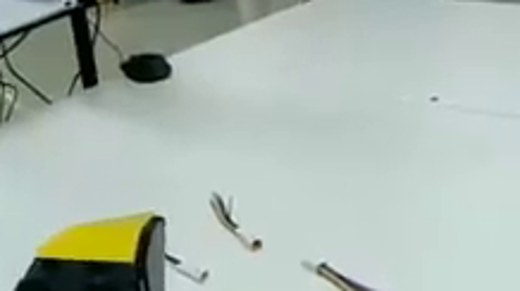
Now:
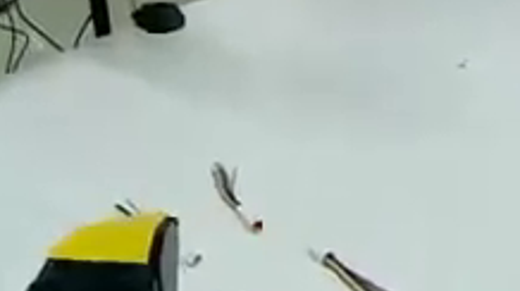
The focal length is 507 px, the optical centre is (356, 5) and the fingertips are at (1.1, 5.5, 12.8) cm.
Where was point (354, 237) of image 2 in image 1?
[345, 245]
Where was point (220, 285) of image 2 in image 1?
out of view
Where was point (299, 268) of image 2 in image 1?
[296, 277]
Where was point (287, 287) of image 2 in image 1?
out of view
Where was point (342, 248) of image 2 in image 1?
[333, 259]
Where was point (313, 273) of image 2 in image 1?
[309, 281]
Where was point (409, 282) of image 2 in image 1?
[397, 282]
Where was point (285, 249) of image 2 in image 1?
[282, 262]
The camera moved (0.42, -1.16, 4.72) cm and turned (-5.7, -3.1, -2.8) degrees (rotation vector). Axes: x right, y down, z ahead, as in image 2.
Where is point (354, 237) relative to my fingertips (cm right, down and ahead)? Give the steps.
In image 1: (345, 245)
Lens distortion: too large to triangulate
Depth ≈ 33.8 cm
Right of the camera ≈ -0.2 cm
Down from the camera ≈ 16.7 cm
From the fingertips = (right, down, depth) - fingertips = (-0.2, 16.7, 33.8) - (1.1, 5.5, 12.8) = (-1.3, 11.2, 21.0) cm
Would closing now pinch that exact spot? no
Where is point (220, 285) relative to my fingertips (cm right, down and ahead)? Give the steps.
In image 1: out of view, so can't triangulate
Depth ≈ 28.8 cm
Right of the camera ≈ -9.0 cm
Down from the camera ≈ 18.4 cm
From the fingertips = (right, down, depth) - fingertips = (-9.0, 18.4, 28.8) - (1.1, 5.5, 12.8) = (-10.1, 12.9, 16.0) cm
Would closing now pinch that exact spot? no
